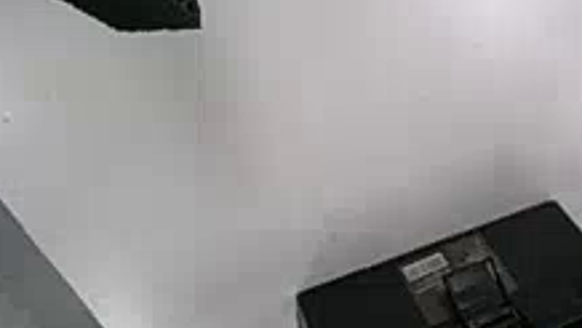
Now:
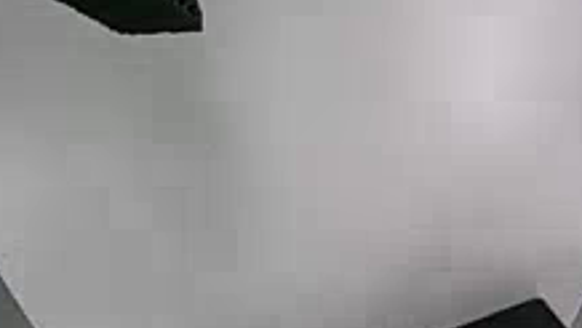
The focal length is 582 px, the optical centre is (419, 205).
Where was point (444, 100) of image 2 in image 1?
out of view
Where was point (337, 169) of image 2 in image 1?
[333, 56]
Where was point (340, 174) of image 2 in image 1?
[337, 62]
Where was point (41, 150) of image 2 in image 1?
[0, 31]
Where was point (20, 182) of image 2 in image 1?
out of view
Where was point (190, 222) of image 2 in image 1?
[178, 116]
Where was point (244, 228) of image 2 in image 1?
[236, 122]
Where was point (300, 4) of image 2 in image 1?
out of view
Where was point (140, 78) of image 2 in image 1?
out of view
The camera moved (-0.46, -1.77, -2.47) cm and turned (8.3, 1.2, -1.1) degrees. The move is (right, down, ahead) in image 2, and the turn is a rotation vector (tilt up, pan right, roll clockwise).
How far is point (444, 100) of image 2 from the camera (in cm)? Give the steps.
In image 1: out of view, so can't triangulate
Depth by eye ≈ 40.8 cm
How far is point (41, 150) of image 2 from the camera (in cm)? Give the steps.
In image 1: (0, 31)
Lens distortion: too large to triangulate
Depth by eye ≈ 29.6 cm
